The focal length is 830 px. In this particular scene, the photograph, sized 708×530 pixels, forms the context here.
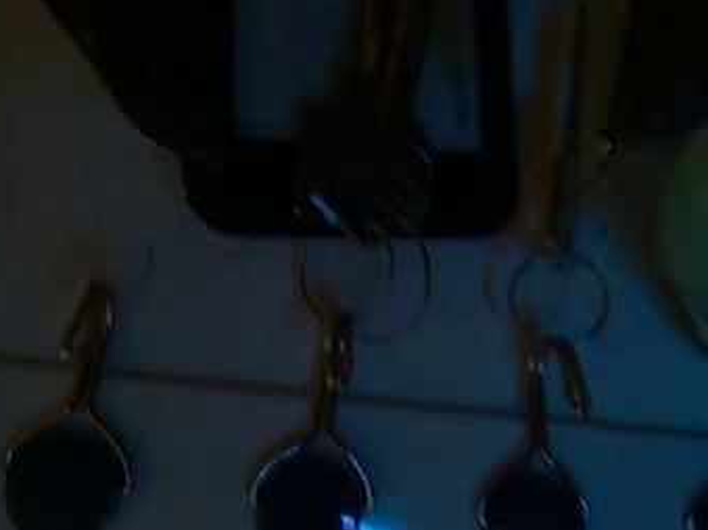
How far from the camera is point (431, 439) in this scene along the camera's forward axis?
148 millimetres

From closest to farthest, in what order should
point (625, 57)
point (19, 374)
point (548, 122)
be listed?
point (625, 57) → point (19, 374) → point (548, 122)

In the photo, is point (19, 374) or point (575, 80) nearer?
point (19, 374)

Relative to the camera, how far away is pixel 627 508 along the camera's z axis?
15.3 cm

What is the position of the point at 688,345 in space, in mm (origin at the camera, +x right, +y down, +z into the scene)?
(64, 15, 159)

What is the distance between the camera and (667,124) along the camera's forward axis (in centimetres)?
9.6

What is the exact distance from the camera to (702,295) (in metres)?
0.14

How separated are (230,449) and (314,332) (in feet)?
0.08

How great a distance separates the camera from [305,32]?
15.3cm

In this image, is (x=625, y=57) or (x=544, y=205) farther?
(x=544, y=205)

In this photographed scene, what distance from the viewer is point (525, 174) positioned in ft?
0.52

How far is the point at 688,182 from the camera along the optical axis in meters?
0.13

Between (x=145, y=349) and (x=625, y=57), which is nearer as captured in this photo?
(x=625, y=57)

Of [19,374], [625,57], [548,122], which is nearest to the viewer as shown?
[625,57]

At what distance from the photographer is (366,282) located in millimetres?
150

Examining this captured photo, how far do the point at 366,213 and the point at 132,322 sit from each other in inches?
1.79

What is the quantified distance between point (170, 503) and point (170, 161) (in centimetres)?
5.9

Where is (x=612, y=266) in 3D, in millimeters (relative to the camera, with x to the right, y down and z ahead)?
(49, 0, 159)

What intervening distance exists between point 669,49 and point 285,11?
8.3 cm

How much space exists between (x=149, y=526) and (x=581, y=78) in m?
0.12

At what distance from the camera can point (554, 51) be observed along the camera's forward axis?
161 millimetres

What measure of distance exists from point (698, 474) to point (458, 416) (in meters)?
0.05

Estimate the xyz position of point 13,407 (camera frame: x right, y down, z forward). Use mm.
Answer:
(-57, 24, 138)
